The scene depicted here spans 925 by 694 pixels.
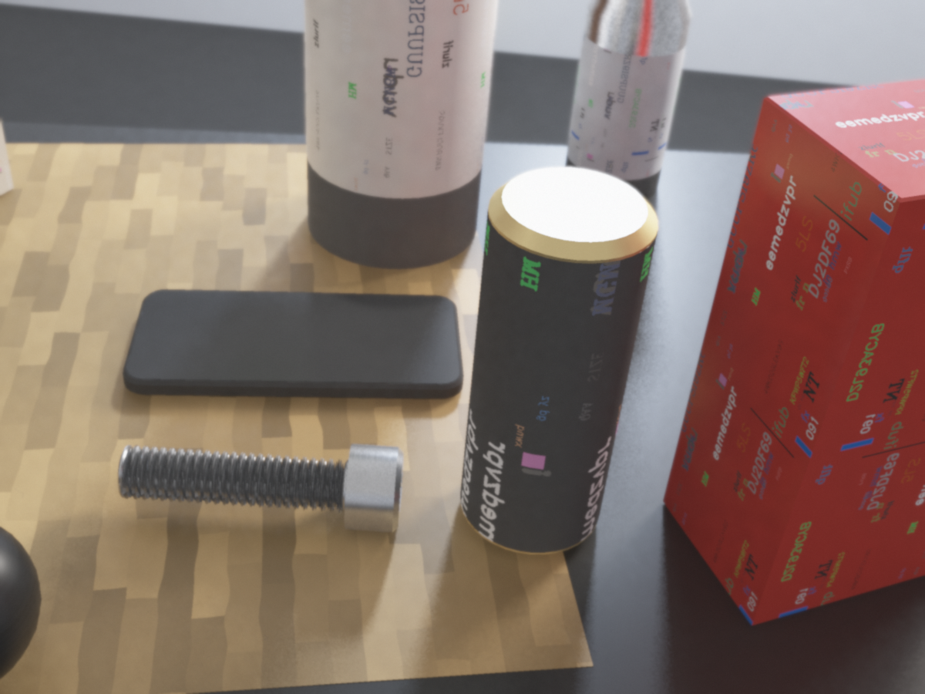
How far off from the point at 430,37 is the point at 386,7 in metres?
0.02

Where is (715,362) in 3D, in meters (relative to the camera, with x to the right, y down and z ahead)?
(0.086, 0.005, 0.383)

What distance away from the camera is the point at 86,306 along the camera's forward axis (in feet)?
1.67

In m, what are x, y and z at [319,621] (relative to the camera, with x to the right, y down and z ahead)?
(-0.048, 0.092, 0.379)

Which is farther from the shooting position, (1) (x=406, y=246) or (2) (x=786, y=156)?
(1) (x=406, y=246)

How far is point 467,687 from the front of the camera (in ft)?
1.19

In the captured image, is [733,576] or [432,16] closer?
[733,576]

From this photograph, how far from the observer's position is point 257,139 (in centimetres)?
65.0

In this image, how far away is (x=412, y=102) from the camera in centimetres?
49.9

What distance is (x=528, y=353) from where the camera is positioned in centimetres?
35.2

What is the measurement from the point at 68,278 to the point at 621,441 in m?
0.27

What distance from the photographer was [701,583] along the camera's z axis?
15.93 inches

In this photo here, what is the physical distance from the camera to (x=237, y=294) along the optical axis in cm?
51.1

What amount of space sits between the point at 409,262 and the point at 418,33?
0.12 metres

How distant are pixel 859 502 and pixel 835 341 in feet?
0.24

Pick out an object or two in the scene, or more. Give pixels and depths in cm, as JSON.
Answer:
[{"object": "can", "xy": [552, 354], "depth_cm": 34.9}]

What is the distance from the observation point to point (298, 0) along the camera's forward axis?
113.53 inches

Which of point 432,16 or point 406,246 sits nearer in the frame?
point 432,16
